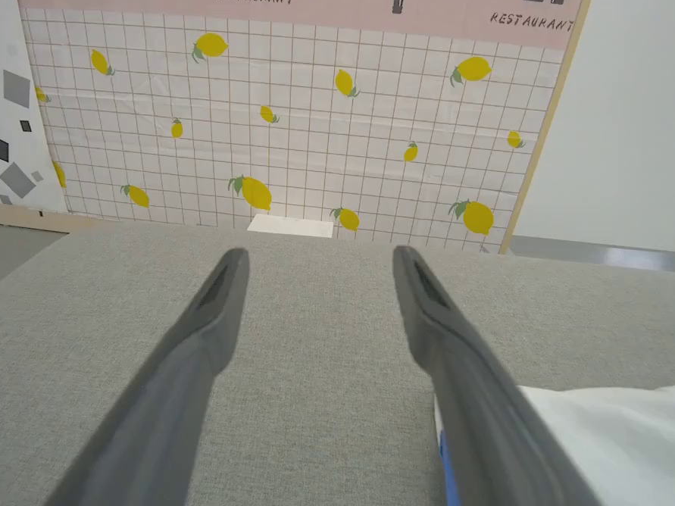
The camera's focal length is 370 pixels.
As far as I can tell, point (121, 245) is 455mm from the camera.
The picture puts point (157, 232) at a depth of 492mm.
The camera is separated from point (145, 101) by 876mm.
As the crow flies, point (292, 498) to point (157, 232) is 385mm.
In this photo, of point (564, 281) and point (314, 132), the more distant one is point (314, 132).
